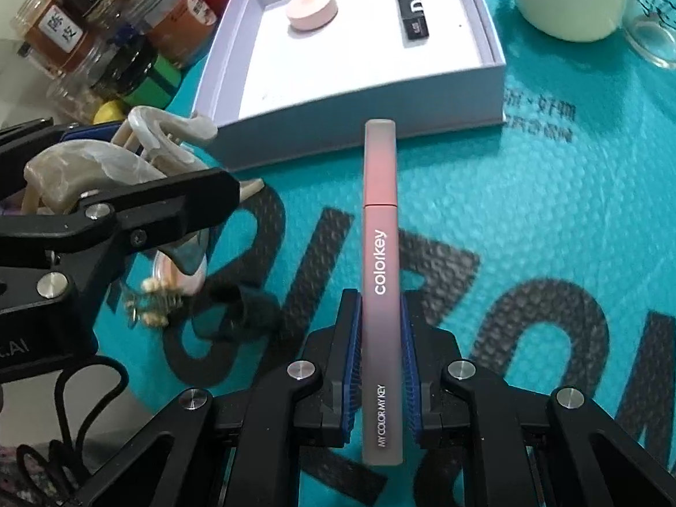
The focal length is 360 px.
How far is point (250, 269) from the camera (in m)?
0.242
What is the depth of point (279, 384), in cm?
7.2
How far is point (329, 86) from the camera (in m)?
0.278
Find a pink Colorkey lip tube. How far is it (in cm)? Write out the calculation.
Pixel: (380, 228)
Endpoints: (361, 292), (400, 292)
Size in the image = 400 - 361 = 39 px
Physical size ≈ 1.3 cm
Distance from the camera = focal length * physical size / size in the image = 360 * 1.3 / 39 = 12.0 cm
